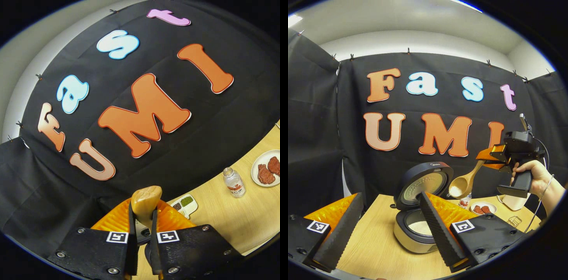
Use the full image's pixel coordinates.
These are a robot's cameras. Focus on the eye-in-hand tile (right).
By what amount is pixel (454, 163) deeper than the rice cooker at pixel (418, 227) in cm?
About 42.0 cm.
how much farther is pixel (328, 160) compared to the wooden spoon at pixel (465, 182)
[cm]
Close to 23.4 cm.
distance from camera to pixel (388, 126) in cm?
Pixel (388, 126) sits about 84.0 cm away.
Kindly provide the distance between the rice cooker at pixel (418, 227) and the wooden spoon at pixel (465, 182). [cm]
Straight line: 34.8 cm.
